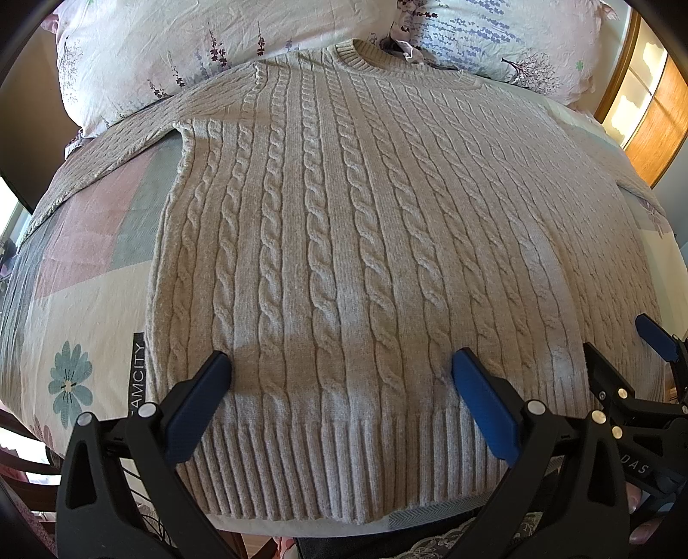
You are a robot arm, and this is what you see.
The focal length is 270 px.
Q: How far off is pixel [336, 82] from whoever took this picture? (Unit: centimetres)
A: I'd estimate 24 centimetres.
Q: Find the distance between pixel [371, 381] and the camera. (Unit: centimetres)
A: Close to 10 centimetres.
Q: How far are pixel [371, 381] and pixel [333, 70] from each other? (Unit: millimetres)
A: Looks like 349 millimetres.
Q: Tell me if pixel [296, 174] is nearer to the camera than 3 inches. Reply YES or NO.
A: NO
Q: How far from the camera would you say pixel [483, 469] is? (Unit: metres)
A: It's roughly 0.08 metres from the lens.
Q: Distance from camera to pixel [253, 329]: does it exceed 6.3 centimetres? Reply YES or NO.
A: YES
